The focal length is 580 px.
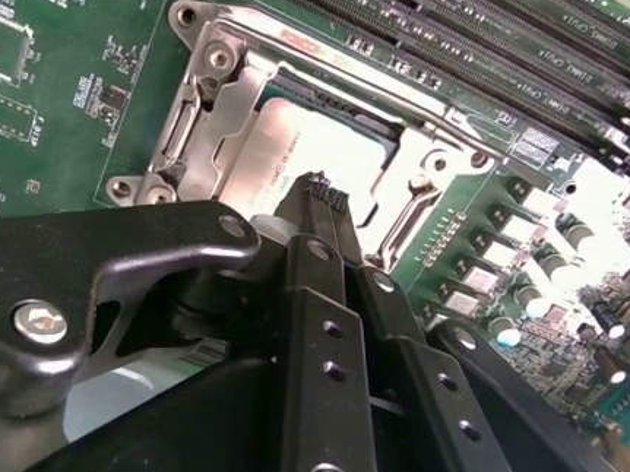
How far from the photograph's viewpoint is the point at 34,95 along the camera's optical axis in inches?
6.36

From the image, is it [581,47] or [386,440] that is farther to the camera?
[581,47]

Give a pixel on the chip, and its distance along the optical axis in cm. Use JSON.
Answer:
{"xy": [309, 158], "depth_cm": 16.7}

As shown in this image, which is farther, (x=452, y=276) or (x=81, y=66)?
(x=452, y=276)

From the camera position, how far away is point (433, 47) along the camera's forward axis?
159 millimetres

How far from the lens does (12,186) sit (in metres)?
0.175

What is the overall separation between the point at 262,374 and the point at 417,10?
0.356 ft

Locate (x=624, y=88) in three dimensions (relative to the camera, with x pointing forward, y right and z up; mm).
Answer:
(167, 86, 41)

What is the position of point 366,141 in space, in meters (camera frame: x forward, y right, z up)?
(0.165, 0.014, 0.027)

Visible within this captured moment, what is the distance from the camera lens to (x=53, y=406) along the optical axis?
2.77 inches

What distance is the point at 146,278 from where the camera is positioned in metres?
0.096

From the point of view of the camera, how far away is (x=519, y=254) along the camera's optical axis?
196 mm

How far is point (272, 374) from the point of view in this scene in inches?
3.47

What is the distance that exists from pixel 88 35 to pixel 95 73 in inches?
0.41

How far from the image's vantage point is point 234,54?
0.154 m

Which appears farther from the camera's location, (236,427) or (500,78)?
(500,78)

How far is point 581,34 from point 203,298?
122mm

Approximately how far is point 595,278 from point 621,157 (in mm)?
50
